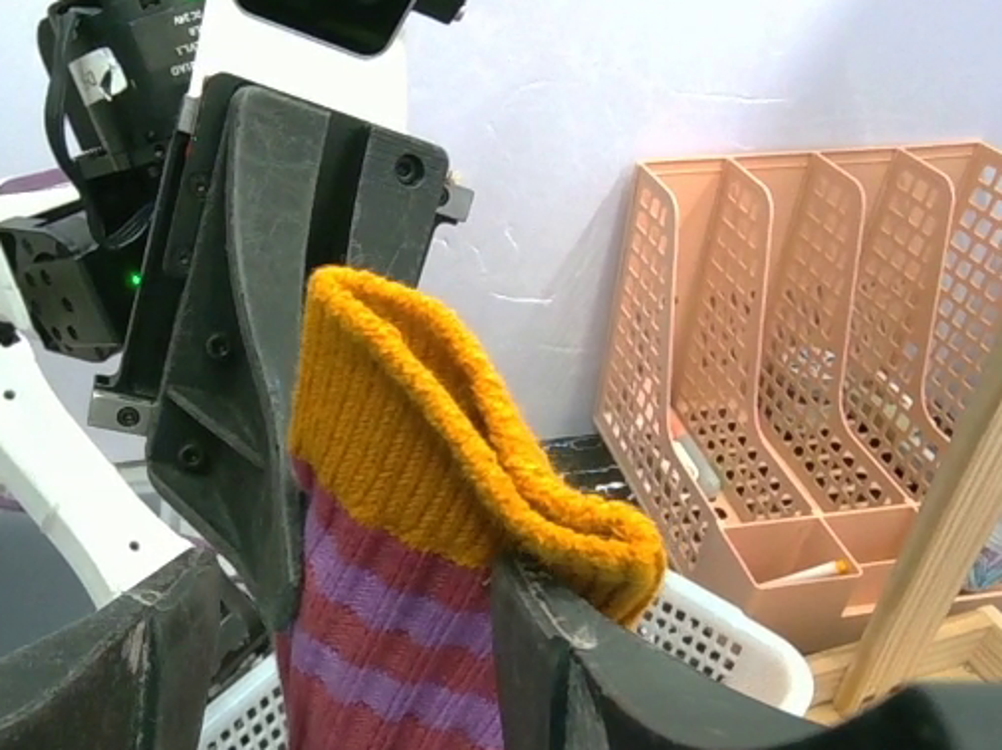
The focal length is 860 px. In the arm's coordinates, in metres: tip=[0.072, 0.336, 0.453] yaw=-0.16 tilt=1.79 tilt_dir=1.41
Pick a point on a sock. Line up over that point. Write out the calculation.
Sock: at (439, 493)
Going straight down, the gripper lands at: (351, 565)
Error right in the picture ≈ 0.014 m
Error up in the picture ≈ -0.003 m
Picture right, in the arm's axes = (cos(yaw), sin(yaw)) = (cos(-0.16), sin(-0.16)) = (0.987, -0.159)
Picture up, in the arm's axes = (-sin(yaw), cos(yaw)) = (0.159, 0.987)
Move = error right * picture right + error up * picture up = 0.014 * (0.987, -0.159) + (-0.003) * (0.159, 0.987) = (0.013, -0.005) m
New position = tip + move = (0.072, 0.336) + (0.013, -0.005) = (0.085, 0.331) m
Distance to move = sqrt(0.013^2 + (-0.005)^2) = 0.014 m
Lined up already (within 0.02 m)? 0.014 < 0.02, so yes
